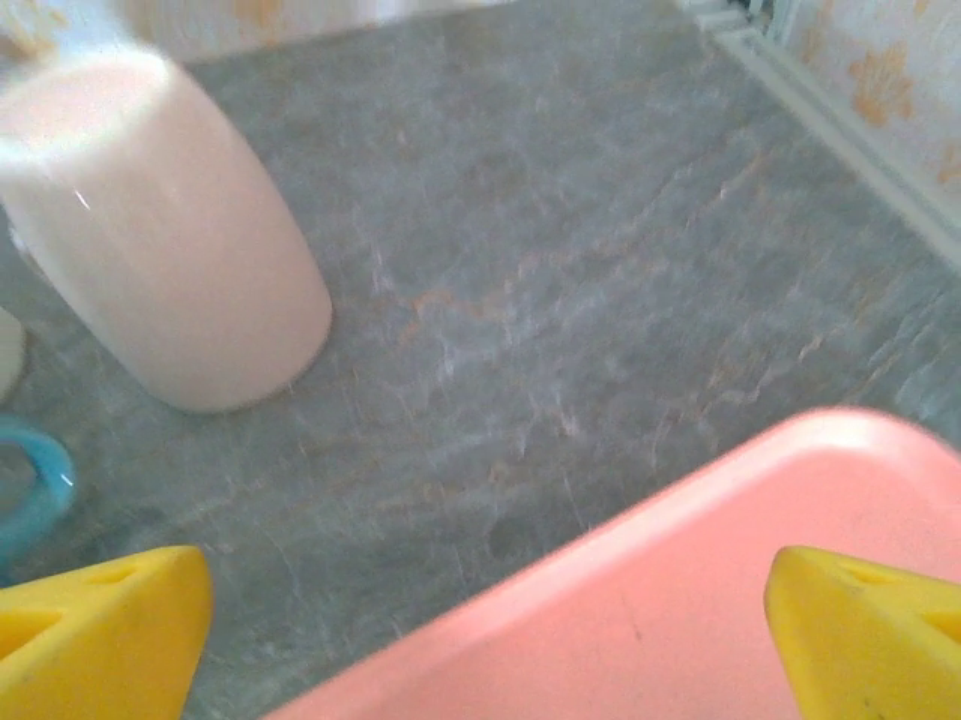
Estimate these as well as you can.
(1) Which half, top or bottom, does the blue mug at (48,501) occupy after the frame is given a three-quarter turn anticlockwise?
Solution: top
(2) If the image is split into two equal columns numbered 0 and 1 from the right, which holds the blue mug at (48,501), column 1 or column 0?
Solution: column 1
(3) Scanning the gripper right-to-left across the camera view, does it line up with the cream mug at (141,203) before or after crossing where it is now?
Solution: after
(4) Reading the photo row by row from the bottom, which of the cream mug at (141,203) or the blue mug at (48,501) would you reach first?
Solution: the blue mug
